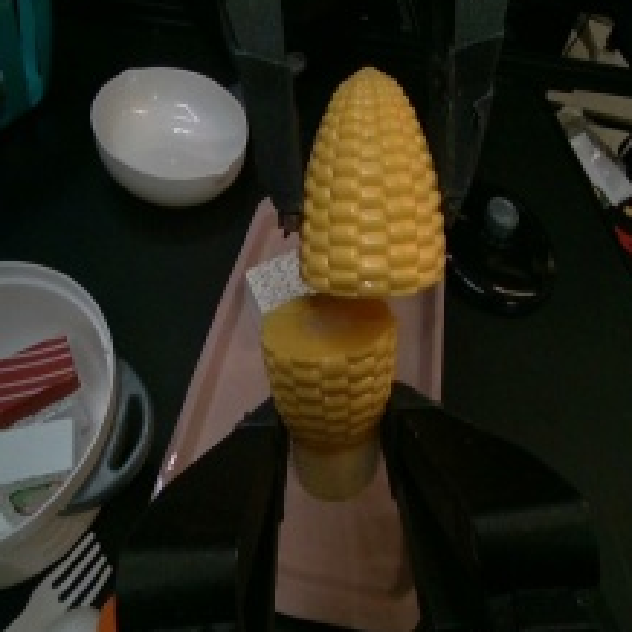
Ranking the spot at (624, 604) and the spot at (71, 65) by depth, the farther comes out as the spot at (71, 65).
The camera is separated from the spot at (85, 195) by 13.5 in.
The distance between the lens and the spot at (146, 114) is 15.0 in.
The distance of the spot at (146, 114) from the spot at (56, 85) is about 3.5 in.
